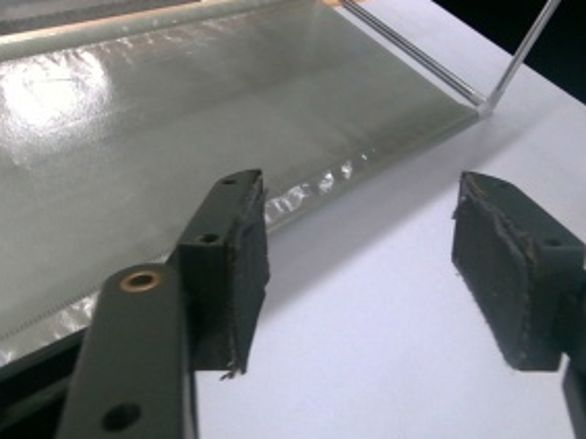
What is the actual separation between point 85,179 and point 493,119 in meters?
0.379

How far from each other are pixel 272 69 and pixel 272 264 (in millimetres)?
213

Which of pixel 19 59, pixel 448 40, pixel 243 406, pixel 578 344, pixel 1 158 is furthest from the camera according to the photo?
pixel 448 40

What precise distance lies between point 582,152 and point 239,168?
35.8 centimetres

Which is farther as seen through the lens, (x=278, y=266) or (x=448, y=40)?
(x=448, y=40)

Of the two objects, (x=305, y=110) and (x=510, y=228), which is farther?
(x=305, y=110)

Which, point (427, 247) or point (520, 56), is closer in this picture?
point (427, 247)

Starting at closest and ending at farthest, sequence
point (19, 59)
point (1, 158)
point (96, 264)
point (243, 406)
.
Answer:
point (243, 406) → point (96, 264) → point (1, 158) → point (19, 59)

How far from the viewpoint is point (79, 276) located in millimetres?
269

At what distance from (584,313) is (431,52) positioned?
0.500 meters

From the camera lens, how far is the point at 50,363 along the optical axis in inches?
2.66

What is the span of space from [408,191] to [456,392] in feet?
0.526

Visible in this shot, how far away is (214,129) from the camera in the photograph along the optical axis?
1.188 ft

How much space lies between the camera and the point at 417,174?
0.374 meters

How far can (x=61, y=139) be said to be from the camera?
329mm

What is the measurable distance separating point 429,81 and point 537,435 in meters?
0.344

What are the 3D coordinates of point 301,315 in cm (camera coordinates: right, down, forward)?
(0.6, 5.9, 27.9)

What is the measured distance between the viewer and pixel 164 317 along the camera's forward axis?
6.5cm

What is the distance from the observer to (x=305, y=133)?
0.378 m

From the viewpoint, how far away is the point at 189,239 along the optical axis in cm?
7.8

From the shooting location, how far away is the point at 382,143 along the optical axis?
38.7 centimetres

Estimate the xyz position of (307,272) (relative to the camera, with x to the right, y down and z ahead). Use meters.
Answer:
(0.010, 0.035, 0.298)

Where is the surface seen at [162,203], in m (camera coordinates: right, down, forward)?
(-0.087, -0.010, 0.310)
